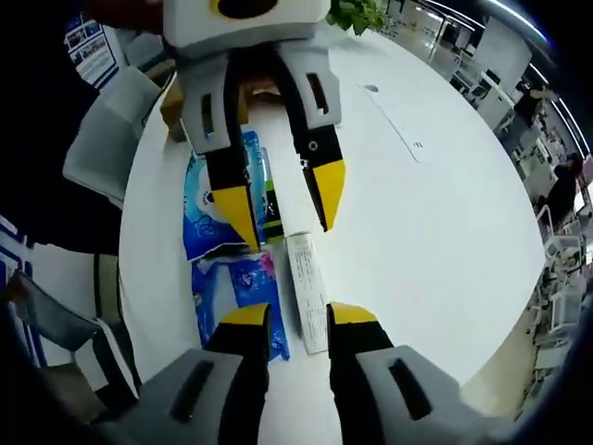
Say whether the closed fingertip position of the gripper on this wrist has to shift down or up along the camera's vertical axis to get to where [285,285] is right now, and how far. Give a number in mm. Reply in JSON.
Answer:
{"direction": "down", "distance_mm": 24}

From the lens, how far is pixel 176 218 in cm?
25.6

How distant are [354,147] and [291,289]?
0.25m

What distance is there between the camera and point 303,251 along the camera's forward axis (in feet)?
0.59

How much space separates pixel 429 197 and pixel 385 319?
213mm

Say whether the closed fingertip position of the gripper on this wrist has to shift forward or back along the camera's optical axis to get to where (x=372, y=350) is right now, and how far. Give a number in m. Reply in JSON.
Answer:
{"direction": "back", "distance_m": 0.070}

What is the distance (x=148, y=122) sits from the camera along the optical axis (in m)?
0.35

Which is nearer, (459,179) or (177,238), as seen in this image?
(177,238)

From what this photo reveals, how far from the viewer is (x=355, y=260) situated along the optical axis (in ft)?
0.79

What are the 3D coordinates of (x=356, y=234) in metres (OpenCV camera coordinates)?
(0.079, 0.020, 0.253)

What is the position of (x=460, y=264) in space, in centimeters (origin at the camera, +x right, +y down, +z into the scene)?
(27.3, 7.6, 23.5)

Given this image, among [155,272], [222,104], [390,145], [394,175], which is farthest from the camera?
[390,145]

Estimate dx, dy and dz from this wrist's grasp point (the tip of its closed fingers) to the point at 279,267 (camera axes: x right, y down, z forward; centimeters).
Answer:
(-3.3, 0.4, 10.6)

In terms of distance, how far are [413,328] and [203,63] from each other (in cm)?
34.5

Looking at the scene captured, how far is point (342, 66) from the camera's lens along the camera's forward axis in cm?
45.3

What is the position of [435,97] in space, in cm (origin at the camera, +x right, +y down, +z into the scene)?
(46.2, -40.8, 43.5)

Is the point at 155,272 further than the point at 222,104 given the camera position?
Yes

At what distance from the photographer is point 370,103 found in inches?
14.64

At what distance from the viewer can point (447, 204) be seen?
0.908 feet

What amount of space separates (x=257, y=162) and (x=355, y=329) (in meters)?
0.23

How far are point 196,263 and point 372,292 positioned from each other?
218 millimetres

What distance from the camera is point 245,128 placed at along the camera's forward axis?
1.065 feet

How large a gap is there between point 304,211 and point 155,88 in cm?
66.3

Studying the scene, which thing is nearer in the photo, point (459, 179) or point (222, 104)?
point (222, 104)

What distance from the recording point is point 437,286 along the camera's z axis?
224 millimetres

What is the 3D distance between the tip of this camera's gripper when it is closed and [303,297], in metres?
0.04

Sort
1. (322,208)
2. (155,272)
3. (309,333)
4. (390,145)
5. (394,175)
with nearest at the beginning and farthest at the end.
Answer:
(322,208) < (309,333) < (155,272) < (394,175) < (390,145)
